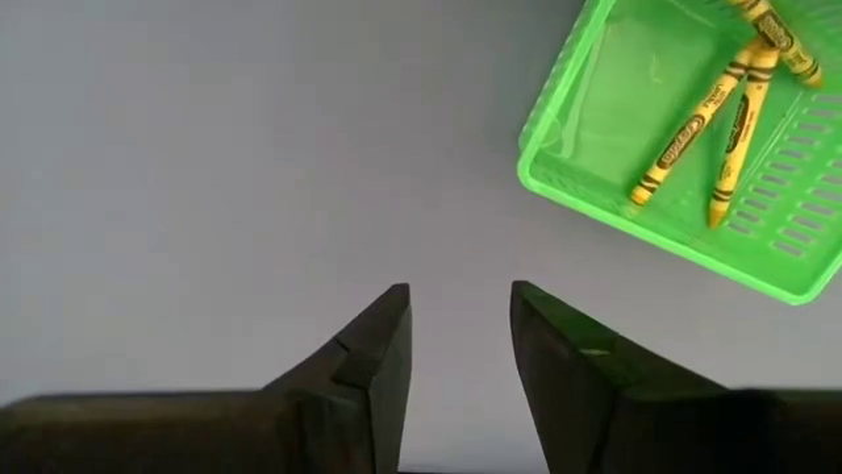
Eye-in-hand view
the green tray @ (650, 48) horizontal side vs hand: Right.
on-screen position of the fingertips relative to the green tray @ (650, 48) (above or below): Below.
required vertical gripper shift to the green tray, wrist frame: 2.7 inches up.
